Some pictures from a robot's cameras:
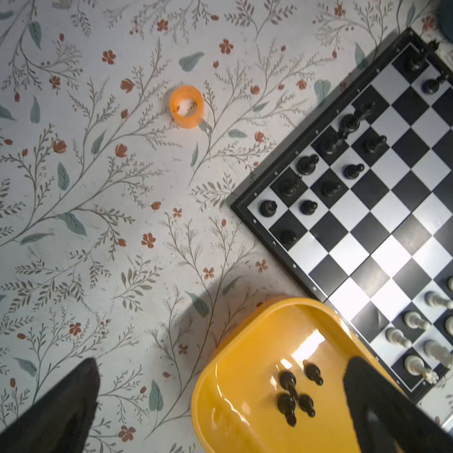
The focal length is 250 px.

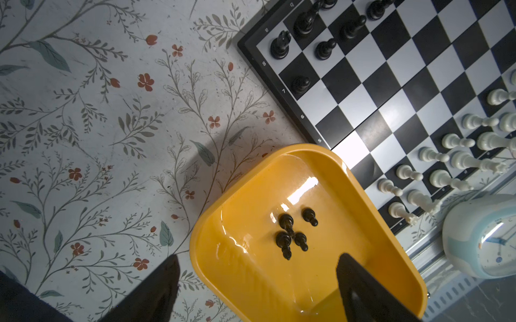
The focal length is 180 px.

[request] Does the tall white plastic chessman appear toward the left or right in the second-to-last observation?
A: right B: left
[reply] A
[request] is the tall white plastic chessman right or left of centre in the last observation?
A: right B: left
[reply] A
